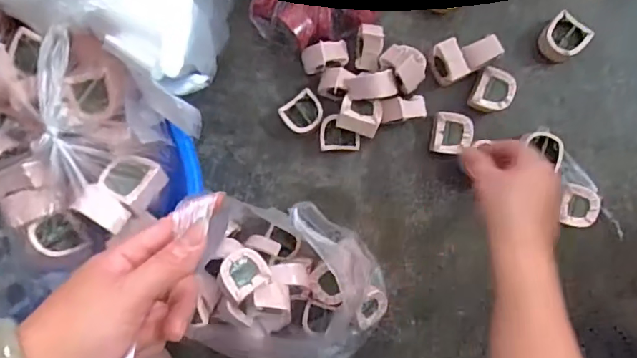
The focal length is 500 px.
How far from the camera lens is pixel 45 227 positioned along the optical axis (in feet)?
1.41

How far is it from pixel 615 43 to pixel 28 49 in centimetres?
61.5

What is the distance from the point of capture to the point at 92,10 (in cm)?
40.6

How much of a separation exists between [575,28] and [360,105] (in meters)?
0.26

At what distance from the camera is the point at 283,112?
1.935 feet

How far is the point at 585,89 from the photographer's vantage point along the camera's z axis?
1.943ft

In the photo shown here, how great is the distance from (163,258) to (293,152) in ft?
1.10

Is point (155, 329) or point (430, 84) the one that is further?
point (430, 84)

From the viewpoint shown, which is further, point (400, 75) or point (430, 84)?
point (430, 84)

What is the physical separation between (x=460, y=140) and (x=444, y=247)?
131mm

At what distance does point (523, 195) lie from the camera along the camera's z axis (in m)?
0.40

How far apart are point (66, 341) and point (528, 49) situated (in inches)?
22.16

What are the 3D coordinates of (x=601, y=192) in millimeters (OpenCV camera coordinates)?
(332, 16, 591)

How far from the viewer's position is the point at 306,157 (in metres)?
0.61

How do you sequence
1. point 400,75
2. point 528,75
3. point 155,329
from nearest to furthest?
point 155,329 < point 400,75 < point 528,75

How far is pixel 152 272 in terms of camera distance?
11.12 inches

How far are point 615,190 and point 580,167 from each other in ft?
0.18

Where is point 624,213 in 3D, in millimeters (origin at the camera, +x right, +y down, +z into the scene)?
(363, 41, 598)

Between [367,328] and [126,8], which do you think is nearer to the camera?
[126,8]

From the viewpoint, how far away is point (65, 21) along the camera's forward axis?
0.43 meters

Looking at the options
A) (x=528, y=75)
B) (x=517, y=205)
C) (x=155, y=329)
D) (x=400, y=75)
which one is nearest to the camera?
(x=155, y=329)

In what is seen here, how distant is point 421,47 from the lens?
1.989 feet

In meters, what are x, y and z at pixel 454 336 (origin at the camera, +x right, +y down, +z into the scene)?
(0.165, 0.190, 0.610)
